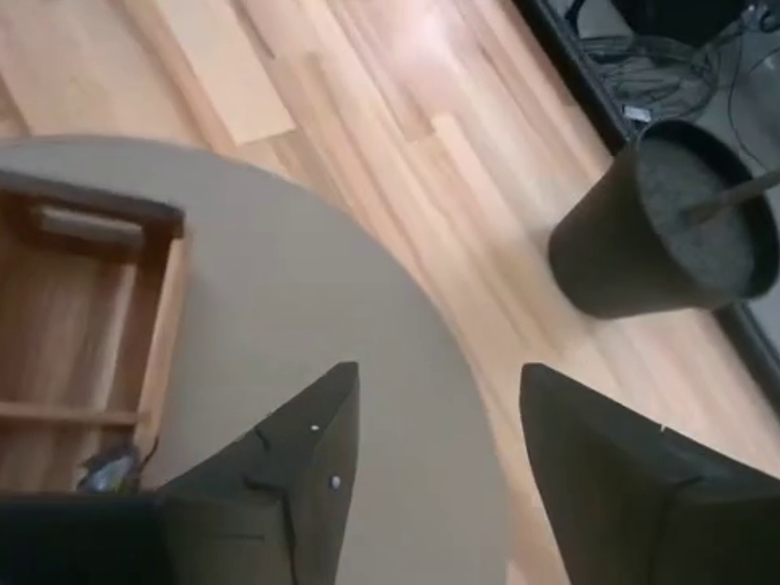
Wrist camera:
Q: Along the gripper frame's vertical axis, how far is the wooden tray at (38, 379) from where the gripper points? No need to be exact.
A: down: 5 cm
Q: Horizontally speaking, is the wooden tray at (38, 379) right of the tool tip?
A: no
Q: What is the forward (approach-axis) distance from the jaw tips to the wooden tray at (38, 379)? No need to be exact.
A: 10 cm
